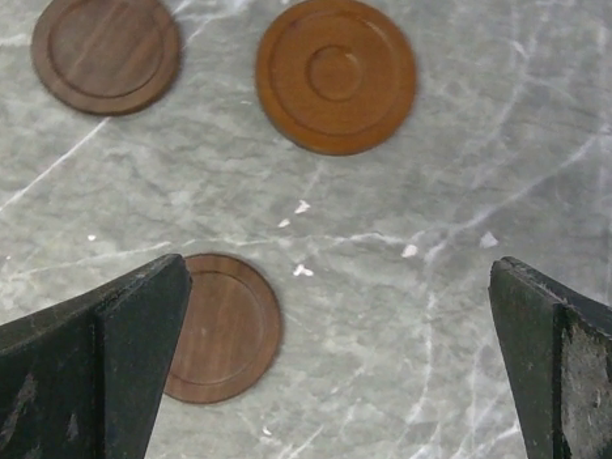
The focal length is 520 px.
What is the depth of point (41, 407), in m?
0.081
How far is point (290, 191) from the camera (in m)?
0.339
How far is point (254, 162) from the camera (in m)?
0.338
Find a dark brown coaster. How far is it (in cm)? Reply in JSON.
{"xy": [105, 42], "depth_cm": 32.6}
